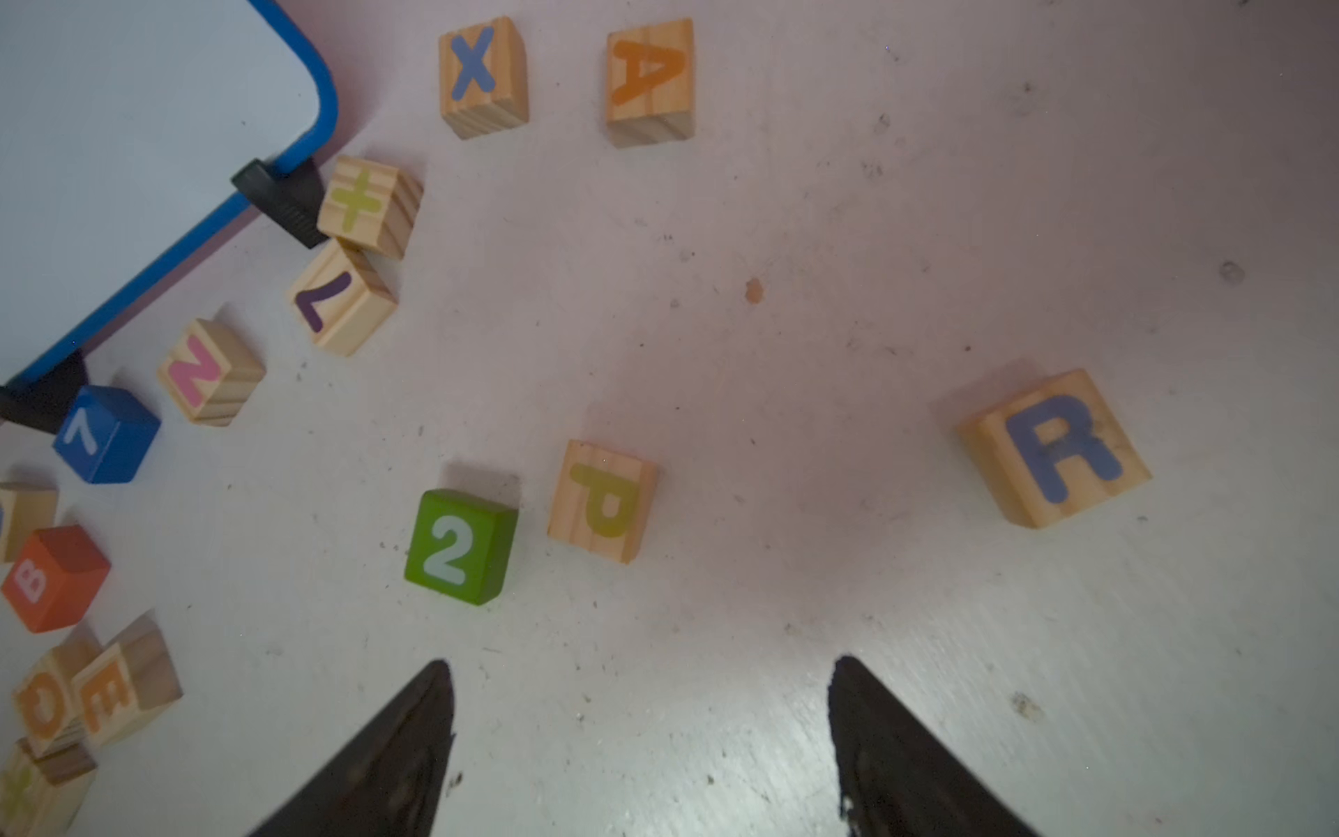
**Question:** I'm about to grab the green cube at <462, 527>. How wide is it (mm)? Roughly is fine. Number only.
**Answer:** 34

**Question:** Let me know the depth of the blue cube at <109, 428>. I need it in mm. Roughly is fine. Number only.
**Answer:** 202

**Question:** For this photo, is the green cube at <462, 527> or the block at <1057, 460> closer to the camera?
**Answer:** block

